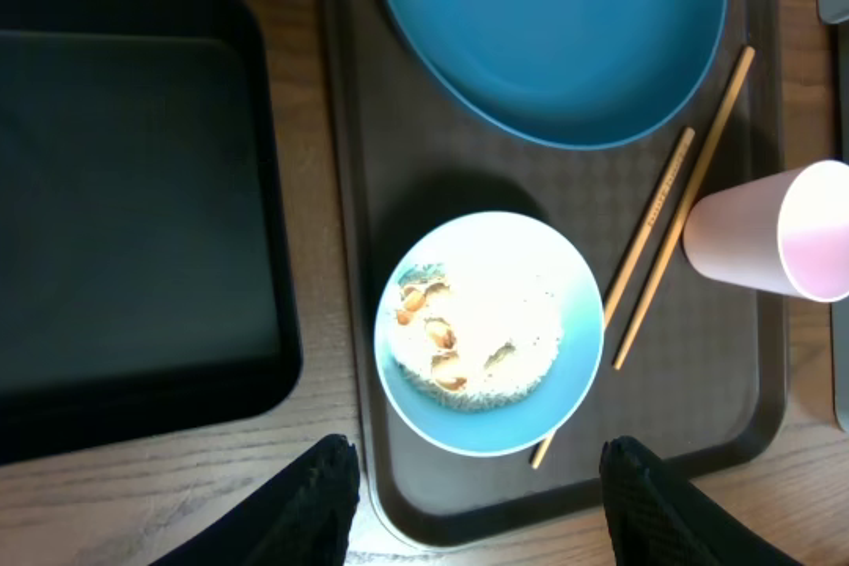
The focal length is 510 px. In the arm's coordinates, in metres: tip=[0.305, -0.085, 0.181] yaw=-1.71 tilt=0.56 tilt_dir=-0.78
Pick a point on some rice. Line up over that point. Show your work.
Rice: at (475, 327)
Going straight down, the gripper lands at: (349, 341)
Offset right in the picture ≈ 0.066 m
Offset up in the picture ≈ 0.007 m
Picture right, in the arm's axes = (cos(yaw), sin(yaw)) = (cos(-1.71), sin(-1.71)) = (-0.139, -0.990)
Picture up, in the arm's axes = (-sin(yaw), cos(yaw)) = (0.990, -0.139)
Move = offset right × picture right + offset up × picture up = 0.066 × (-0.139, -0.990) + 0.007 × (0.990, -0.139) = (-0.002, -0.066) m
Goal = tip + move = (0.305, -0.085) + (-0.002, -0.066) = (0.303, -0.151) m
Distance to move = √((-0.002)² + (-0.066)²) = 0.066 m
Lined up before moving (within 0.02 m)? 0.066 ≥ 0.02, so no
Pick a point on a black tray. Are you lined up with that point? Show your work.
Black tray: at (135, 321)
Going straight down, the gripper lands at: (349, 341)
Offset right in the picture ≈ -0.098 m
Offset up in the picture ≈ 0.014 m
Picture right, in the arm's axes = (cos(yaw), sin(yaw)) = (cos(-1.71), sin(-1.71)) = (-0.139, -0.990)
Picture up, in the arm's axes = (-sin(yaw), cos(yaw)) = (0.990, -0.139)
Move = offset right × picture right + offset up × picture up = -0.098 × (-0.139, -0.990) + 0.014 × (0.990, -0.139) = (0.027, 0.095) m
Goal = tip + move = (0.305, -0.085) + (0.027, 0.095) = (0.332, 0.010) m
Distance to move = √(0.027² + 0.095²) = 0.099 m
Lined up (within 0.02 m)? 0.099 ≥ 0.02, so no
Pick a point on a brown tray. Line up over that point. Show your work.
Brown tray: at (433, 167)
Going straight down, the gripper lands at: (349, 341)
Offset right in the picture ≈ 0.044 m
Offset up in the picture ≈ 0.095 m
Picture right, in the arm's axes = (cos(yaw), sin(yaw)) = (cos(-1.71), sin(-1.71)) = (-0.139, -0.990)
Picture up, in the arm's axes = (-sin(yaw), cos(yaw)) = (0.990, -0.139)
Move = offset right × picture right + offset up × picture up = 0.044 × (-0.139, -0.990) + 0.095 × (0.990, -0.139) = (0.088, -0.057) m
Goal = tip + move = (0.305, -0.085) + (0.088, -0.057) = (0.393, -0.142) m
Distance to move = √(0.088² + (-0.057)²) = 0.105 m
Lined up before moving (within 0.02 m)? 0.105 ≥ 0.02, so no
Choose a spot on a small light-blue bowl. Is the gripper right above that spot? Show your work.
Small light-blue bowl: at (492, 241)
Going straight down, the gripper lands at: (349, 341)
Offset right in the picture ≈ 0.069 m
Offset up in the picture ≈ 0.054 m
Picture right, in the arm's axes = (cos(yaw), sin(yaw)) = (cos(-1.71), sin(-1.71)) = (-0.139, -0.990)
Picture up, in the arm's axes = (-sin(yaw), cos(yaw)) = (0.990, -0.139)
Move = offset right × picture right + offset up × picture up = 0.069 × (-0.139, -0.990) + 0.054 × (0.990, -0.139) = (0.044, -0.076) m
Goal = tip + move = (0.305, -0.085) + (0.044, -0.076) = (0.349, -0.161) m
Distance to move = √(0.044² + (-0.076)²) = 0.088 m
Lined up (within 0.02 m)? 0.088 ≥ 0.02, so no
